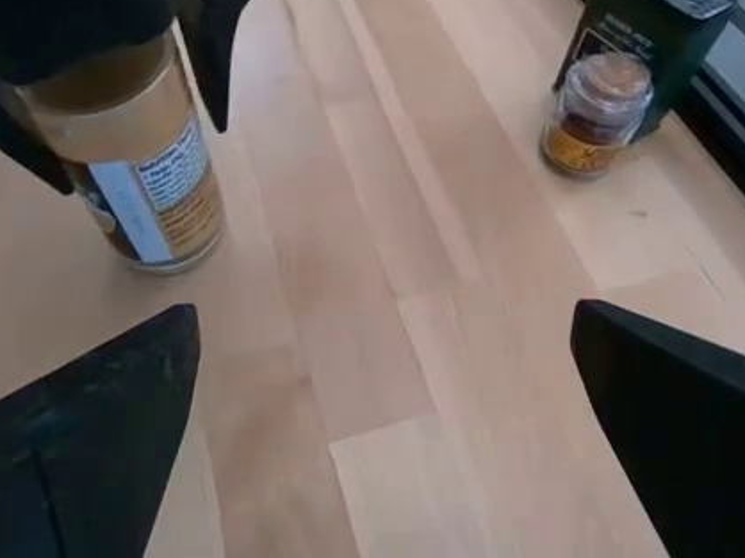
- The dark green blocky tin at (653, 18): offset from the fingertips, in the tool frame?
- right: 14.1 centimetres, up: 5.7 centimetres and forward: 18.8 centimetres
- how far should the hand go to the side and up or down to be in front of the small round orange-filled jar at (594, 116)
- right: 11.7 centimetres and up: 1.3 centimetres
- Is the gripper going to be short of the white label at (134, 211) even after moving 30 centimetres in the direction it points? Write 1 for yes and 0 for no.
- 0
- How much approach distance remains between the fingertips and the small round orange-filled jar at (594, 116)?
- 18.1 centimetres
